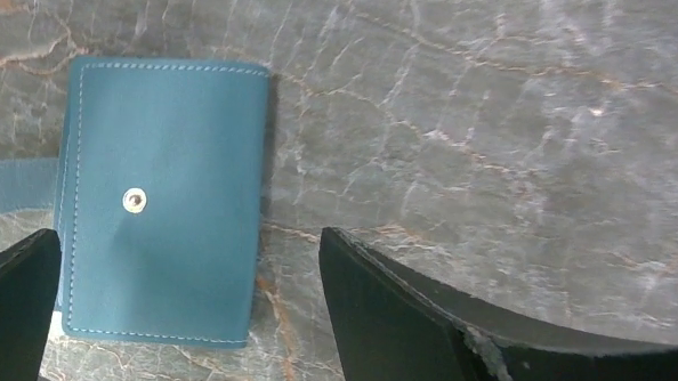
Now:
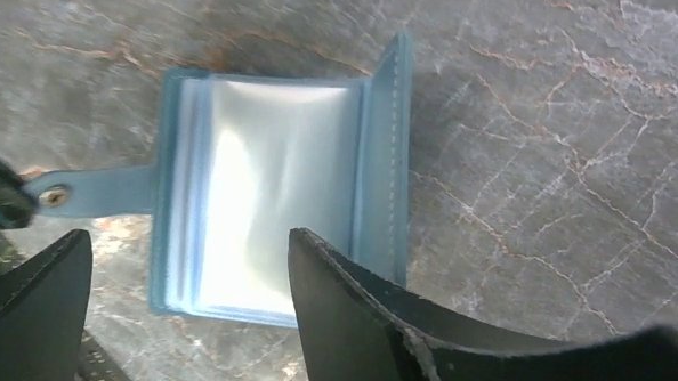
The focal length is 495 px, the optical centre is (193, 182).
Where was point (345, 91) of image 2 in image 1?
moved
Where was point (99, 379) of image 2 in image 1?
out of view
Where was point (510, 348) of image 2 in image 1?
on the gripper
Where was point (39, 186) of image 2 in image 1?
moved
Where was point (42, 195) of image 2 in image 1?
moved
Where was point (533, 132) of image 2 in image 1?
out of view
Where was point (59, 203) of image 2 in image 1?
moved
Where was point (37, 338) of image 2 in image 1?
on the gripper
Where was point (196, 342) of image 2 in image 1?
hidden
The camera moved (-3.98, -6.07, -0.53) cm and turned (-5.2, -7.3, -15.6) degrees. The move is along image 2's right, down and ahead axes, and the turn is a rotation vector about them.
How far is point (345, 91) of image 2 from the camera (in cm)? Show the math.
Match in image 1: it moved, so can't triangulate
Estimated depth: about 19.9 cm
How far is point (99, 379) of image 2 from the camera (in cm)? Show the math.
Match in image 1: out of view, so can't triangulate
Estimated depth: about 24.5 cm
